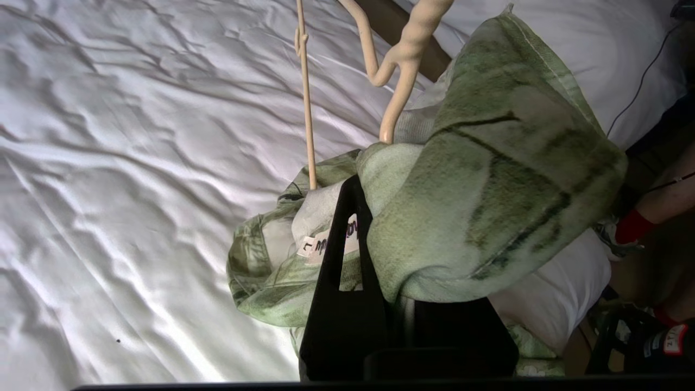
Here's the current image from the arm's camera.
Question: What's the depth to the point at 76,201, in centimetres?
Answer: 36.5 cm from the camera.

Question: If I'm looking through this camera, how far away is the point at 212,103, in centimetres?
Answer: Around 46.5 cm.

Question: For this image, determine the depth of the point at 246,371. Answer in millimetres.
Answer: That's 323 mm.

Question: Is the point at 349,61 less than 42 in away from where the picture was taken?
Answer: Yep.

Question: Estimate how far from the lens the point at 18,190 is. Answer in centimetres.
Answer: Roughly 35.4 cm.

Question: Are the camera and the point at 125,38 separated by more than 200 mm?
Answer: Yep.

